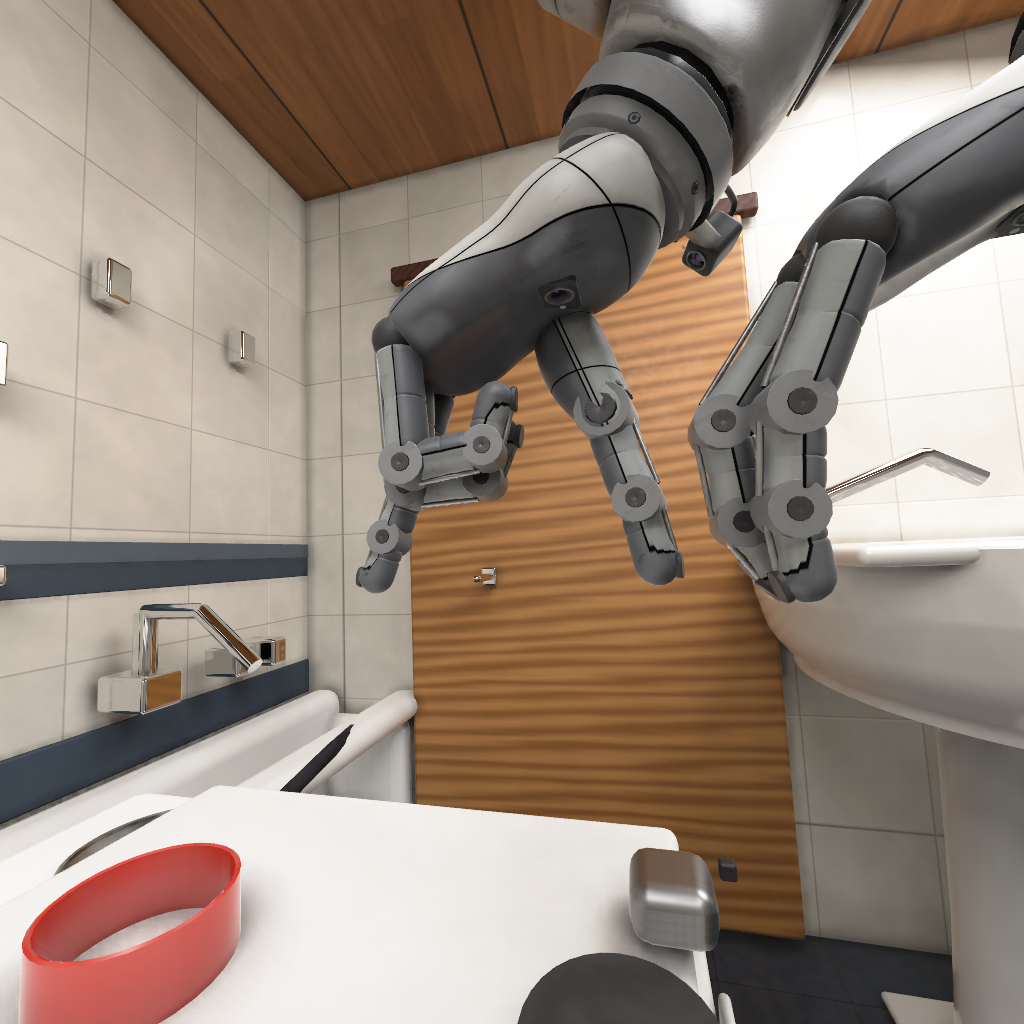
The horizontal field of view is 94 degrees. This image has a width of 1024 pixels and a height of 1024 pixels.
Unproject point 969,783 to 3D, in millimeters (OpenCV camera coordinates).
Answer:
(913, 542, 957)

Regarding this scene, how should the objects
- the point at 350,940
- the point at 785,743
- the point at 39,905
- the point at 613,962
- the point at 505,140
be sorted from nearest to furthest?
the point at 613,962, the point at 350,940, the point at 39,905, the point at 785,743, the point at 505,140

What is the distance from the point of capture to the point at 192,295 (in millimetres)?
1427

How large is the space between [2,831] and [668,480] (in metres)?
1.67

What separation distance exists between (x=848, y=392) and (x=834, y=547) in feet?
2.97

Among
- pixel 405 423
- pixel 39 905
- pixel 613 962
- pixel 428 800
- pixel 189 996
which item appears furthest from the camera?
pixel 428 800

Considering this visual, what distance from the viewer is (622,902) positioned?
1.027 feet

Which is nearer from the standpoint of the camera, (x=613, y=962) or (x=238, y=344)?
(x=613, y=962)

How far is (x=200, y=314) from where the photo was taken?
1450 millimetres

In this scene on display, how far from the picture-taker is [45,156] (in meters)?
1.08

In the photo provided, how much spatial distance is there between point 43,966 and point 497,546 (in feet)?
4.51

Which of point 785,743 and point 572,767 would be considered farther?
point 572,767

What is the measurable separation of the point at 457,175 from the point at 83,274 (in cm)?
126.2

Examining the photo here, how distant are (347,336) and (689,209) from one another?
1.93 metres

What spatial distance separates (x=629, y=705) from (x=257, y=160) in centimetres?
226.2

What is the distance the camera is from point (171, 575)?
130.2cm

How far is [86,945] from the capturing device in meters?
0.29

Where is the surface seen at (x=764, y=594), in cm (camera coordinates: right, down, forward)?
(58.4, 19.1, 110.8)

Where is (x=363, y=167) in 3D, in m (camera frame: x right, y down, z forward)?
(-0.562, -1.304, 1.814)

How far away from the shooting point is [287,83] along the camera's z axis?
148.4cm

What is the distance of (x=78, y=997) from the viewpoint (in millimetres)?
231

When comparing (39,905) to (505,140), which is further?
(505,140)

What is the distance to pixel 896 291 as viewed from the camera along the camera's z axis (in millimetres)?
163
